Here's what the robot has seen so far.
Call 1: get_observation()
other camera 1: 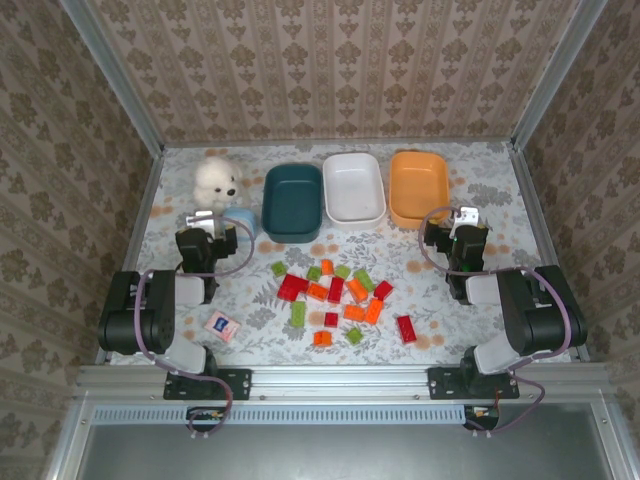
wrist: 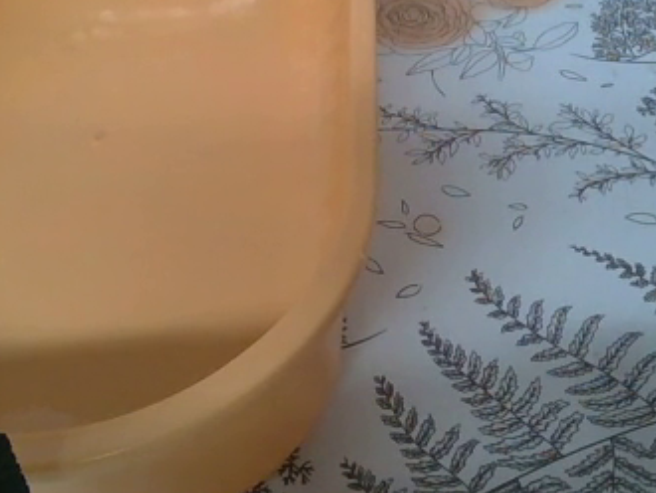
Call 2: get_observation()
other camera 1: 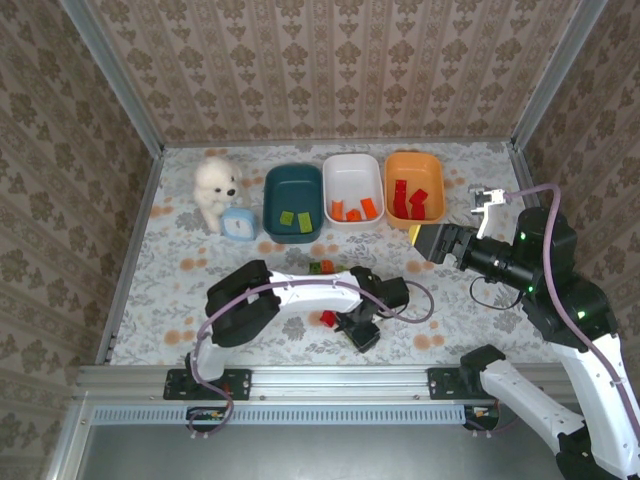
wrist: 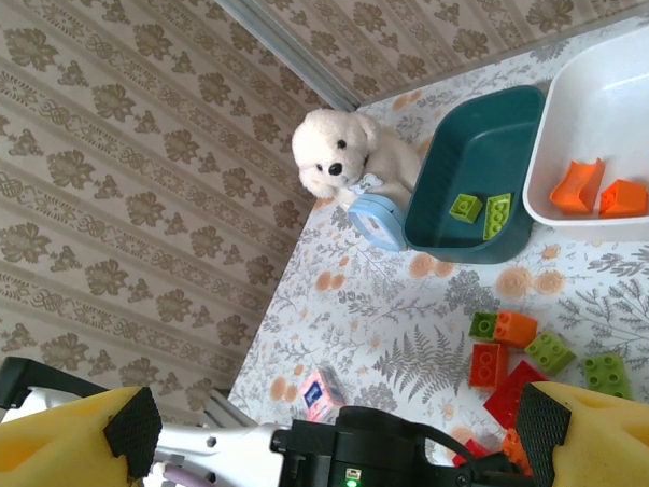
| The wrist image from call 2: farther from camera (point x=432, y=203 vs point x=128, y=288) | Point x=128, y=288. |
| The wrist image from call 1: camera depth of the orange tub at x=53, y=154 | 23.1 centimeters. |
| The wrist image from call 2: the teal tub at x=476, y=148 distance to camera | 63.4 centimeters. |
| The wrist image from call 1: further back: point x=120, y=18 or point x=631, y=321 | Point x=120, y=18. |
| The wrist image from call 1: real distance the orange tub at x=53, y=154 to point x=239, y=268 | 7.2 centimeters. |
